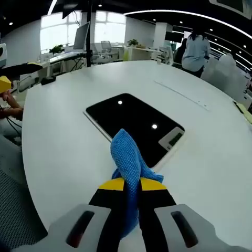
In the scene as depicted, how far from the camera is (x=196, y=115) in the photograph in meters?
0.315

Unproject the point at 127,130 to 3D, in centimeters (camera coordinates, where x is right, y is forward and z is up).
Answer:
(0.3, 24.0, -1.1)

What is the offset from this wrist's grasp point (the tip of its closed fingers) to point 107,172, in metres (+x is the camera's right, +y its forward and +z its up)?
(-0.044, 0.047, -0.020)

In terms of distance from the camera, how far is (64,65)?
2.707 metres

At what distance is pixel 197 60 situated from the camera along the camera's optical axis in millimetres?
1291

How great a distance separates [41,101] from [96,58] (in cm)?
285.0

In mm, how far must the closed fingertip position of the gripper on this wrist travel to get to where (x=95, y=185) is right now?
77

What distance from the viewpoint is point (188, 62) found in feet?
4.661

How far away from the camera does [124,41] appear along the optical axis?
13.809 ft

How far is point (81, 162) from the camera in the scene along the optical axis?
0.183 metres

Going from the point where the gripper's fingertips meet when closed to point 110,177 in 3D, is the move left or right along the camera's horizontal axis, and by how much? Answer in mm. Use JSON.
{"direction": "left", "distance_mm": 38}

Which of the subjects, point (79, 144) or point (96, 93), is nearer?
point (79, 144)

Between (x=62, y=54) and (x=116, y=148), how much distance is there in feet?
3.583

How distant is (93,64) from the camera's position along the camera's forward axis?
2.647 metres

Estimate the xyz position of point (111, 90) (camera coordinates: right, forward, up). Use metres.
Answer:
(-0.055, 0.394, 0.134)

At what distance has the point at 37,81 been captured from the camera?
1569 mm

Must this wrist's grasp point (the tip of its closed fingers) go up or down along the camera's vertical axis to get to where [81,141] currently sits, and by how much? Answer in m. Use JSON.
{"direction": "up", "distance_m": 0.025}

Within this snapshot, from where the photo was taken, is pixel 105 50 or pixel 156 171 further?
pixel 105 50

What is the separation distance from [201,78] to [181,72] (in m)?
0.273

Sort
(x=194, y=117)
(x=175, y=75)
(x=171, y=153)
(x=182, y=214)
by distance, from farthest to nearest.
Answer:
1. (x=175, y=75)
2. (x=194, y=117)
3. (x=171, y=153)
4. (x=182, y=214)

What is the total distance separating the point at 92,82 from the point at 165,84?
34.3 centimetres

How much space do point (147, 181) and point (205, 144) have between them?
0.742 ft

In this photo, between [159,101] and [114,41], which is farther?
[114,41]

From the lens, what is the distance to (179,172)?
0.579 feet

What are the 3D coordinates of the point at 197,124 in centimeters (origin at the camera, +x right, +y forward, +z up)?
(21.3, 28.1, 0.5)

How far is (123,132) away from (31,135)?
10.23 inches

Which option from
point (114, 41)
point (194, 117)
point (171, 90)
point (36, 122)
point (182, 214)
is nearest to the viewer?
point (182, 214)
